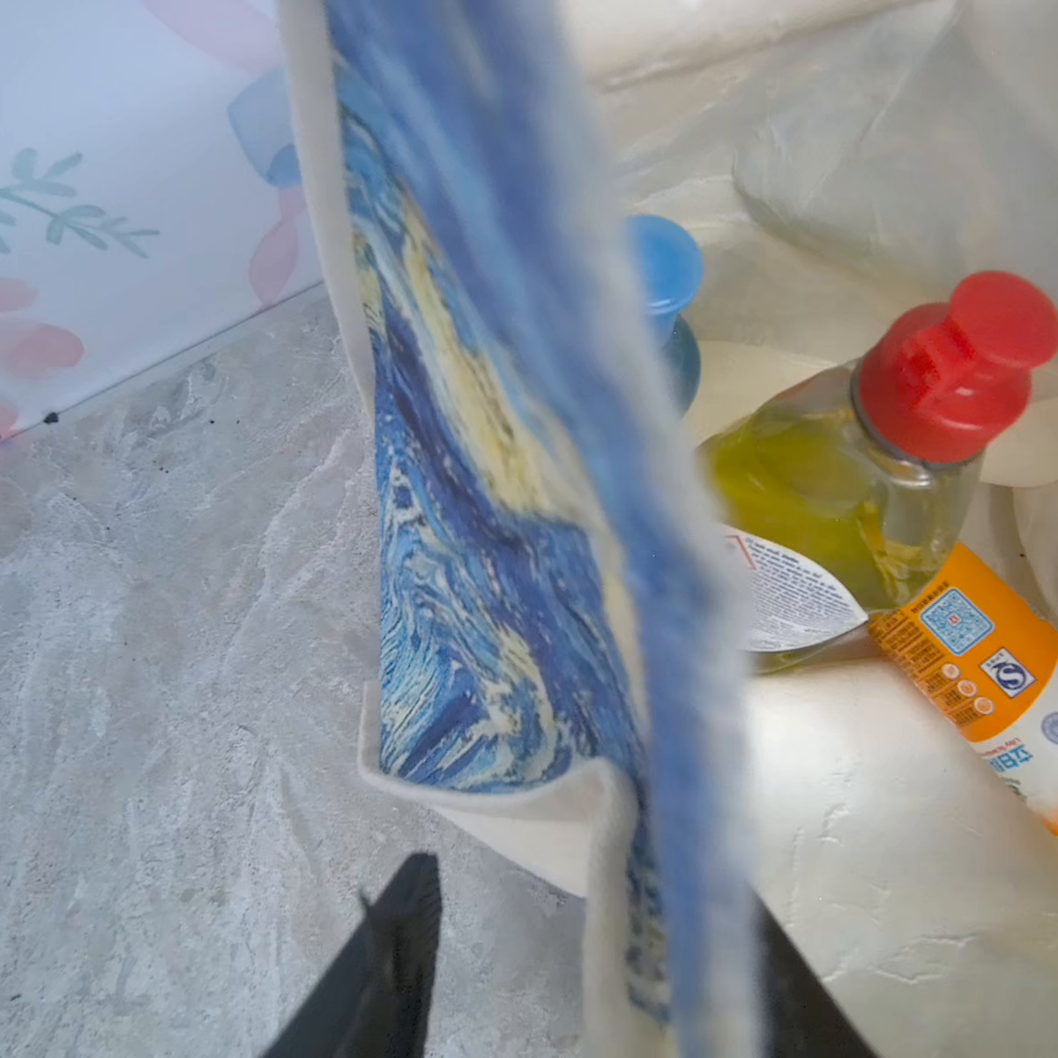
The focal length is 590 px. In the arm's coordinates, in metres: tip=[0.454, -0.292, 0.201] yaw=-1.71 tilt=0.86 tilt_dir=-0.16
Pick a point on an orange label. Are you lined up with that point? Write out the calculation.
Orange label: at (966, 641)
Where the gripper would land if it went straight down: (570, 874)
Error right in the picture ≈ 0.160 m
Error up in the picture ≈ 0.064 m
Picture right, in the arm's axes = (cos(yaw), sin(yaw)) = (cos(-1.71), sin(-1.71)) = (-0.139, -0.990)
Picture up, in the arm's axes = (-sin(yaw), cos(yaw)) = (0.990, -0.139)
Move = error right × picture right + error up × picture up = 0.160 × (-0.139, -0.990) + 0.064 × (0.990, -0.139) = (0.041, -0.167) m
Target = tip + move = (0.454, -0.292) + (0.041, -0.167) = (0.495, -0.459) m
Length of the move = √(0.041² + (-0.167)²) = 0.172 m
Lined up (within 0.02 m)? 0.172 ≥ 0.02, so no
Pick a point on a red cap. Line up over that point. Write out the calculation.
Red cap: at (943, 376)
Where the gripper would land if it went straight down: (570, 874)
Error right in the picture ≈ 0.071 m
Error up in the picture ≈ 0.081 m
Picture right, in the arm's axes = (cos(yaw), sin(yaw)) = (cos(-1.71), sin(-1.71)) = (-0.139, -0.990)
Picture up, in the arm's axes = (-sin(yaw), cos(yaw)) = (0.990, -0.139)
Move = error right × picture right + error up × picture up = 0.071 × (-0.139, -0.990) + 0.081 × (0.990, -0.139) = (0.070, -0.082) m
Target = tip + move = (0.454, -0.292) + (0.070, -0.082) = (0.524, -0.374) m
Length of the move = √(0.070² + (-0.082)²) = 0.108 m
Already lined up (within 0.02 m)? 0.108 ≥ 0.02, so no
